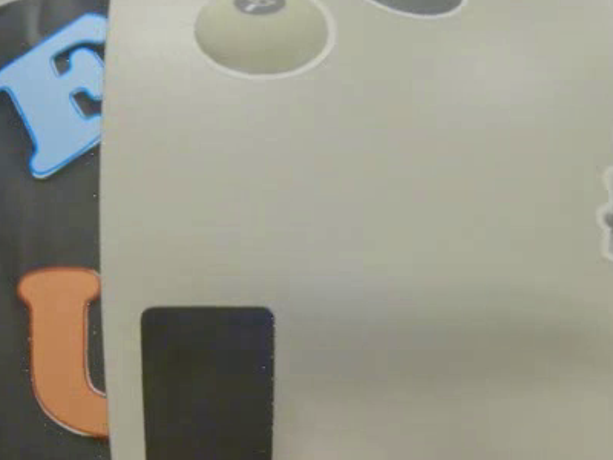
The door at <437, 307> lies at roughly 15.2 centimeters from the camera.
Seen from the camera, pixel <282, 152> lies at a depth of 15.9 centimeters.
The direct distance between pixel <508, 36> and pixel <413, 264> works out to 11.7 centimeters.
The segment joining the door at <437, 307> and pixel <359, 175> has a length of 5.2 centimeters.
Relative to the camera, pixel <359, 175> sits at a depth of 15.9 centimeters.
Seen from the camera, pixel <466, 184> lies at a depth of 16.0 centimeters.
